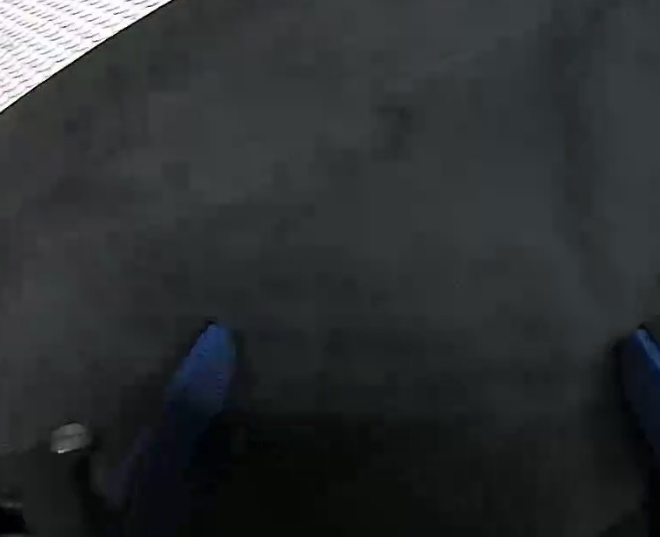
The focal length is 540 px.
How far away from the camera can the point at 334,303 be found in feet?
0.415

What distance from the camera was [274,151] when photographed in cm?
14.2

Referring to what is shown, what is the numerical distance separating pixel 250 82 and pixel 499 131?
0.241ft

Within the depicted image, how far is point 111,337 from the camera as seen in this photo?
5.24 inches

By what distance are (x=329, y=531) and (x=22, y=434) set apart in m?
0.087

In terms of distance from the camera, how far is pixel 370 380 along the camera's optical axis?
0.119 m

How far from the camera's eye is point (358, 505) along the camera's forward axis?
110 millimetres

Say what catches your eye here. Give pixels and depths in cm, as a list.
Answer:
- pants [441, 156]: 13.4 cm

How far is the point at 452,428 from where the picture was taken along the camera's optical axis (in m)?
0.112

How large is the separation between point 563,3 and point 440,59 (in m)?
0.048

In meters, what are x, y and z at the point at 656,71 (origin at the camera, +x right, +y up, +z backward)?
(0.097, 0.057, -0.131)

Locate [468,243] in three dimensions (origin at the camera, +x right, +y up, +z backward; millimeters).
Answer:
(33, 6, -125)

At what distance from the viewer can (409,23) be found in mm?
149

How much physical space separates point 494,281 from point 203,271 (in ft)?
0.236

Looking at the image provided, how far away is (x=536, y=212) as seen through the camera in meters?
0.125
